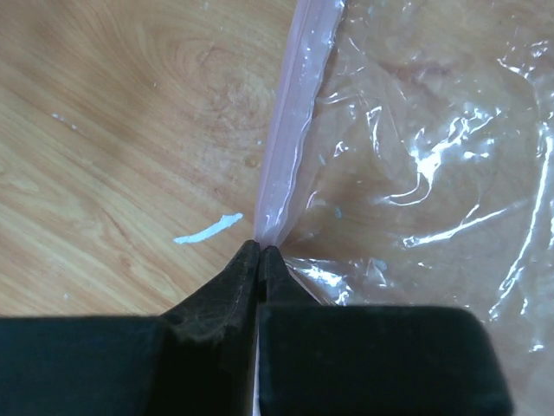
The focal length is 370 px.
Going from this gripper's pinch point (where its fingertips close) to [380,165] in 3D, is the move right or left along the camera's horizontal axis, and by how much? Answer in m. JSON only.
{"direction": "right", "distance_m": 0.044}

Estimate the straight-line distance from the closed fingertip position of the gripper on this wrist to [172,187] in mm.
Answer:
46

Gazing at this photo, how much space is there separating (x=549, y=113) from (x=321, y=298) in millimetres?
105

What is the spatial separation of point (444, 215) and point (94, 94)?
0.147 m

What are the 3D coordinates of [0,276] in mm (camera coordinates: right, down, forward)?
(-141, 35, 187)

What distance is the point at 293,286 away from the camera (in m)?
0.098

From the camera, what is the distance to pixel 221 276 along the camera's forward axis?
0.108m

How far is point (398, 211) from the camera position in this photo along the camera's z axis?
13.9 centimetres

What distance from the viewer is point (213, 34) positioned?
0.137 meters

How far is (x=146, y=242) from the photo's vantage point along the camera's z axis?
16.5cm

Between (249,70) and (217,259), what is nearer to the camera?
(249,70)

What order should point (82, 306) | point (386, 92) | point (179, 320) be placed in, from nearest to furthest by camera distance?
point (179, 320) → point (386, 92) → point (82, 306)

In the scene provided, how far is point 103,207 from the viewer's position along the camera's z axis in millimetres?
165

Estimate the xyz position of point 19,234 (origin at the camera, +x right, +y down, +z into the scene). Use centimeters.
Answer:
(-12.5, 1.3, 17.8)

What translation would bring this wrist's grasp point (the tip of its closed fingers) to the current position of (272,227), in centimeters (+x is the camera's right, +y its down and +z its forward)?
(0.4, -0.9, 0.1)

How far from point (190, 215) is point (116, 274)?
0.050 meters

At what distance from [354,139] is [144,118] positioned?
0.085 metres

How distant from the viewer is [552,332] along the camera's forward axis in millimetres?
139

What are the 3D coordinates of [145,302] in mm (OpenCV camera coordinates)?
(-61, 44, 173)

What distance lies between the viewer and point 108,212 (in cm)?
16.5

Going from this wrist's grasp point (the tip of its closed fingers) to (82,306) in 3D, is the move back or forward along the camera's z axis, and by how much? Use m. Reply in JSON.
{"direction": "forward", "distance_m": 0.032}

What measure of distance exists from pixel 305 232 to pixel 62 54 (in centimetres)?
12.4

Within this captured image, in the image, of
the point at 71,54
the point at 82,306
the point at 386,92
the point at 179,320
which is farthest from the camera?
the point at 82,306

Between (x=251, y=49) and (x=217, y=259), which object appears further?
(x=217, y=259)

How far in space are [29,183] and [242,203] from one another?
0.102 meters

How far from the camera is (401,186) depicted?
136 millimetres

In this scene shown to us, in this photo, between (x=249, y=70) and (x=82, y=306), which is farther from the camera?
(x=82, y=306)
